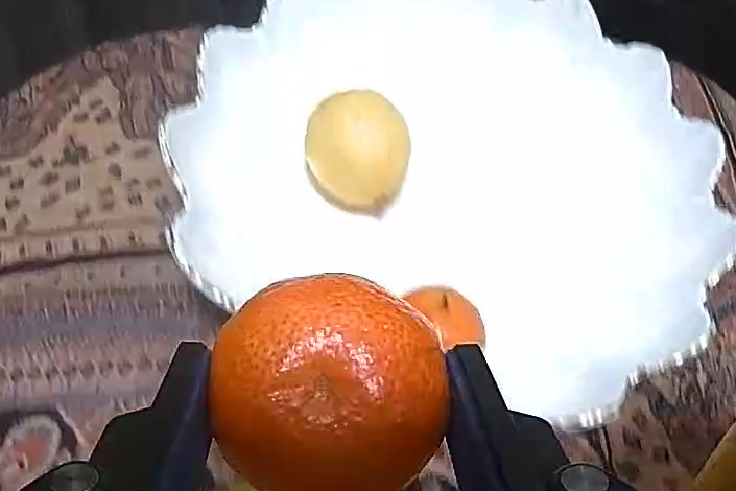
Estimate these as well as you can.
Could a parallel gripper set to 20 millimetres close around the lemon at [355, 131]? no
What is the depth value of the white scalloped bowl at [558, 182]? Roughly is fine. The white scalloped bowl at [558, 182] appears at a camera distance of 347 millimetres.
